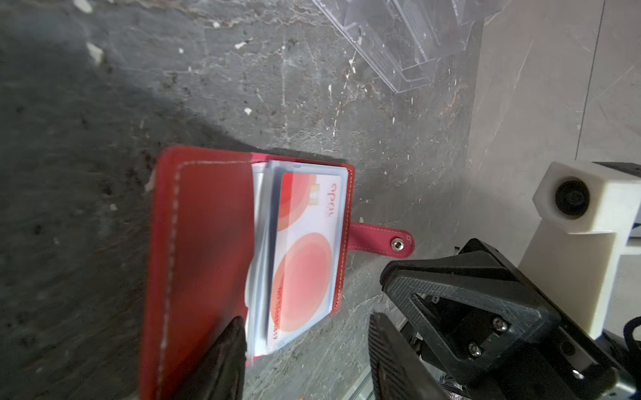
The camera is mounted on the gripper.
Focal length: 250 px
Give me the direct distance from the surface at x=45, y=315 to the surface at x=601, y=300. (Unit: cm)
=> 23.8 cm.
i need the depth for the surface at x=78, y=30
(Unit: cm)
=> 6.7 cm.
The surface at x=548, y=312 is how far from the camera, in cm?
=> 14.1 cm.
